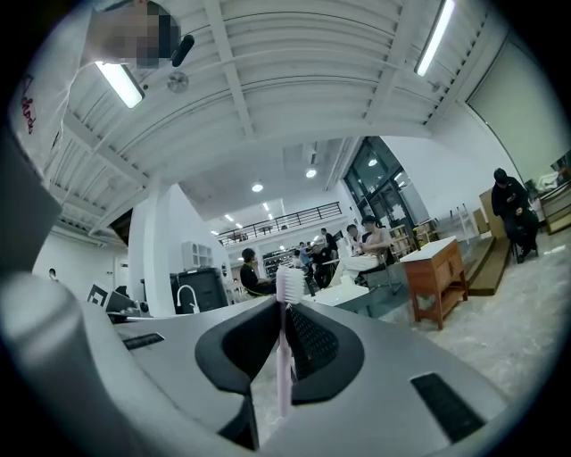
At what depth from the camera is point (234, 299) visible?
373.7cm

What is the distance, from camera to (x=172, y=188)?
2.664 metres

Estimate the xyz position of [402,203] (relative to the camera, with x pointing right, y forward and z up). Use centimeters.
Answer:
(385.8, 361.3, 83.4)

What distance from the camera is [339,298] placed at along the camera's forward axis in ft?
2.697

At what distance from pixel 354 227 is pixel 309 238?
14.619ft

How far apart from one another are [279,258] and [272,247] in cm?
65.2

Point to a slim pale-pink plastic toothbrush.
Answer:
(284, 361)

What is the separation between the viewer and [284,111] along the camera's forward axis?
4.549 feet

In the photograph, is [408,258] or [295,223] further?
[295,223]

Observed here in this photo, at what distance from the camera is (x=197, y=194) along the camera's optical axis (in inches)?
243.01

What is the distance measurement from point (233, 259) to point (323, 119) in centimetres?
680.4

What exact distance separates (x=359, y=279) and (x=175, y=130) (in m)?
3.209

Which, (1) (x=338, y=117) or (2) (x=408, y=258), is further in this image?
(1) (x=338, y=117)

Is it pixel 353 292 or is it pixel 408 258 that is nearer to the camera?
pixel 353 292

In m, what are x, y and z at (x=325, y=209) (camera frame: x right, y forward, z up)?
(2.073, 7.027, 1.013)

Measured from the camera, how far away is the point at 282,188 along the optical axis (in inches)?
276.25

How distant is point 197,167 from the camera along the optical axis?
155.1cm

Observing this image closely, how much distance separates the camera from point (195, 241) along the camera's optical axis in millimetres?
3264
